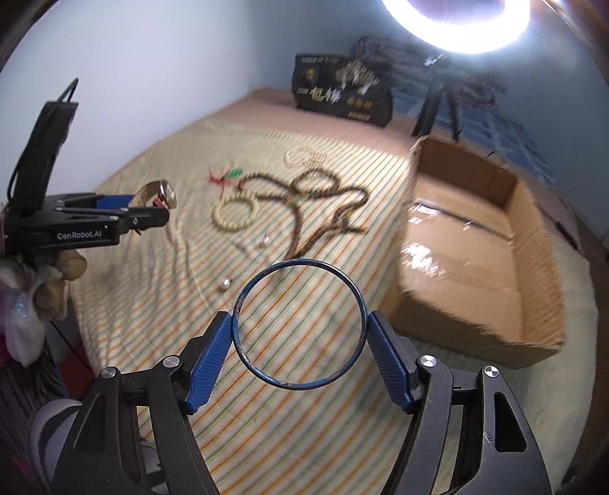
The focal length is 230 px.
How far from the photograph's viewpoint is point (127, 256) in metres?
0.242

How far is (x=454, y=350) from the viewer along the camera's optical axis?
0.146 meters

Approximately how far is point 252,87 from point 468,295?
777mm

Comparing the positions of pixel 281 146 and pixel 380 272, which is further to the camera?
pixel 281 146

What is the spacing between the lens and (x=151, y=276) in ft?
0.730

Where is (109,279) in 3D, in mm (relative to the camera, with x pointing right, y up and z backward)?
(-238, -33, -221)

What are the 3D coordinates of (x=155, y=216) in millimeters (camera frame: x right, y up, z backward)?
(-124, 31, -171)

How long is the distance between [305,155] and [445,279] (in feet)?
0.884

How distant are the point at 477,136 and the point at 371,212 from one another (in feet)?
1.880

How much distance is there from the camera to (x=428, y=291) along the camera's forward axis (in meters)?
0.182

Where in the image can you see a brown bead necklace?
(305, 206)

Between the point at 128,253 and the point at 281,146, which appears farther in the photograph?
the point at 281,146

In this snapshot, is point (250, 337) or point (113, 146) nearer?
point (250, 337)

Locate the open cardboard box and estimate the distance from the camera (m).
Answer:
(468, 251), 0.207 m

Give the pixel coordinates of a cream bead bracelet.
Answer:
(234, 213)

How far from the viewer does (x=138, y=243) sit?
25.4 cm

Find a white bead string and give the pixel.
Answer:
(305, 156)

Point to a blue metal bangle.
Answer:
[299,324]

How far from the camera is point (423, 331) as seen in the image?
0.143m

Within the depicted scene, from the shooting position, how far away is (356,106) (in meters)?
0.416

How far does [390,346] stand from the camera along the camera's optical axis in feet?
0.259

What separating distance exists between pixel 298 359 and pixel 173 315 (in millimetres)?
122
